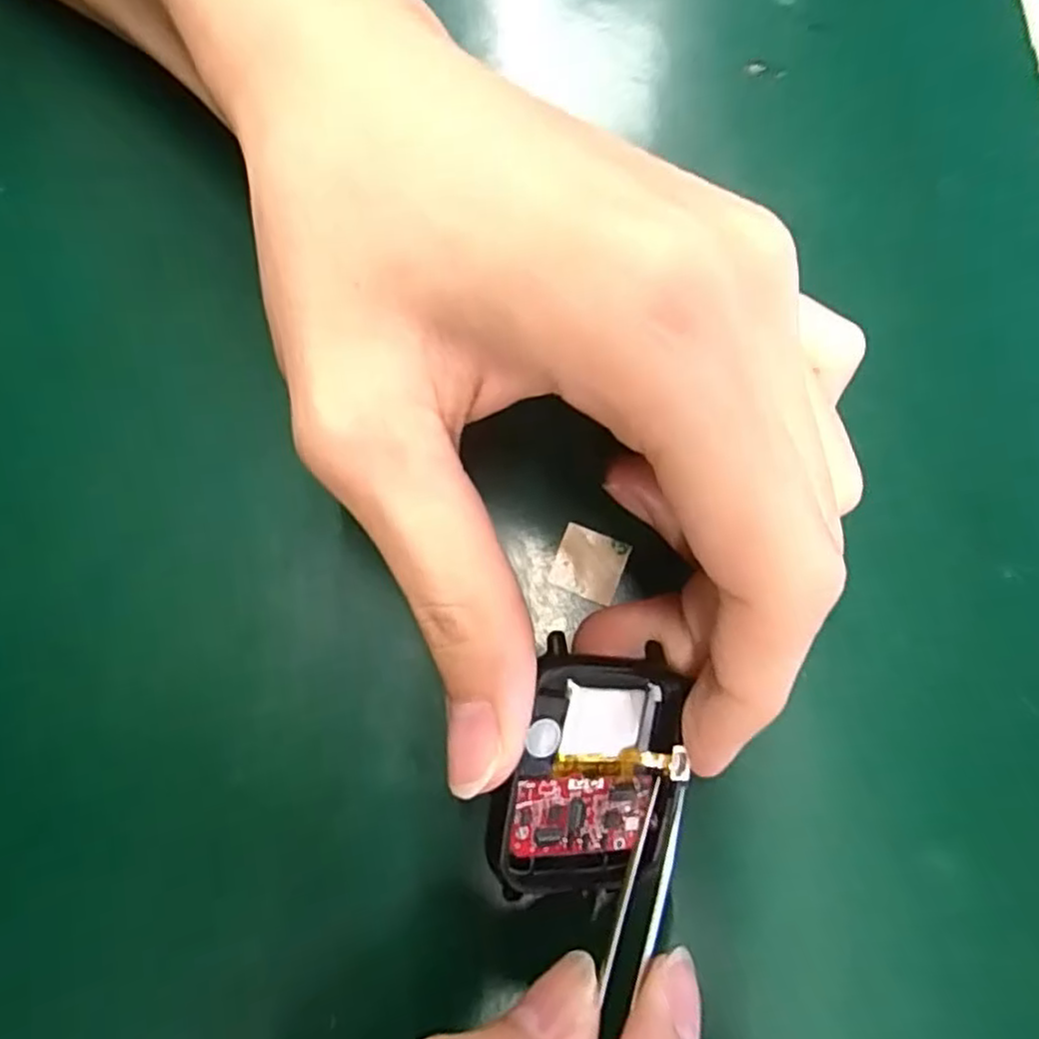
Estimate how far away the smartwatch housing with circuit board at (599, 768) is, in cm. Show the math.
Endpoints: (649, 643), (562, 894)
Real size ≈ 5.1 cm
Apparent size = √((649 - 562)² + (894 - 643)²) = 266 px
Focal length ≈ 680 px
Depth = focal length × real size / apparent size = 680 × 5.1 / 266 = 13.0 cm
